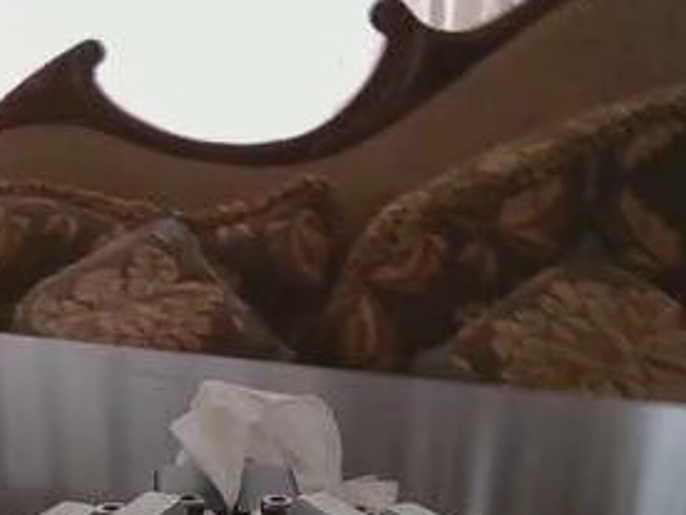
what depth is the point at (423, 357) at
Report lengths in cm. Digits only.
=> 137.0
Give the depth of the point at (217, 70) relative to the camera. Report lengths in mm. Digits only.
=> 2321
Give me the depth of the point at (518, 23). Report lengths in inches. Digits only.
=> 65.8
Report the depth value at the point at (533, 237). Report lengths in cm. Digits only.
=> 146.0
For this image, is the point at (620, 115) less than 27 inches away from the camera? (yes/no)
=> no
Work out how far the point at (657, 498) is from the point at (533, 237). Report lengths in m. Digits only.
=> 1.051
